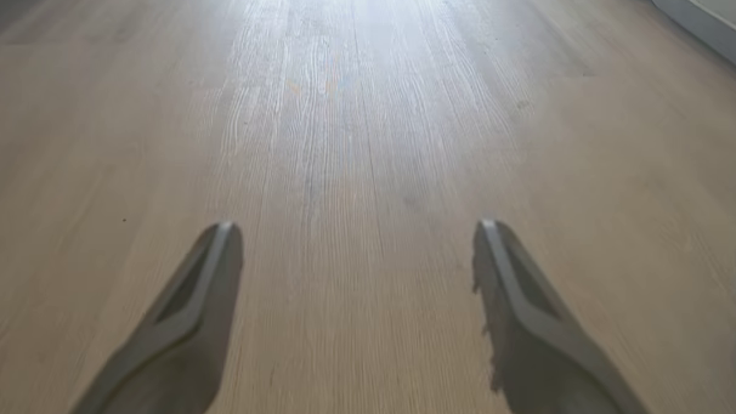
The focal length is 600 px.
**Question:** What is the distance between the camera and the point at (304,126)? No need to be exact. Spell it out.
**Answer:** one hundred nine centimetres

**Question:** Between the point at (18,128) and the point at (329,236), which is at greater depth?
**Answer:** the point at (18,128)

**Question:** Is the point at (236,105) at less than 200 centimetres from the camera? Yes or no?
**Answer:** yes

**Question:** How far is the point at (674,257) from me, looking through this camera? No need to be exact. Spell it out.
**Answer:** eighty-one centimetres

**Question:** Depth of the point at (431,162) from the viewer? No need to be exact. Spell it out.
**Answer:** one hundred centimetres

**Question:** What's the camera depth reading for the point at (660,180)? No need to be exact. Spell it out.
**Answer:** ninety-five centimetres

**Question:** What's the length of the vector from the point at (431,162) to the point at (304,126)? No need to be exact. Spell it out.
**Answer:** twenty-five centimetres

